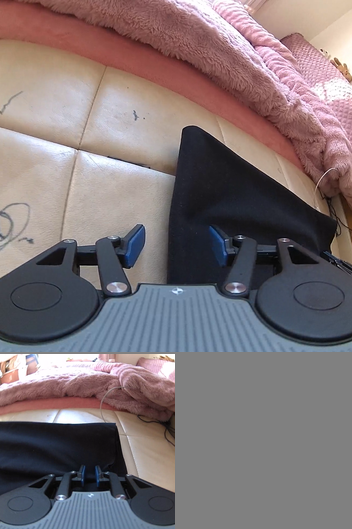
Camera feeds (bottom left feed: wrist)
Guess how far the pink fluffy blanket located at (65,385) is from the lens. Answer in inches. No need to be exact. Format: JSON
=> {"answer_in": 15}
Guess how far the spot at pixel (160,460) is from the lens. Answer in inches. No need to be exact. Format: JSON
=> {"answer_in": 7}
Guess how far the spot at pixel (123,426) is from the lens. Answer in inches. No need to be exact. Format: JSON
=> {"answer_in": 11}
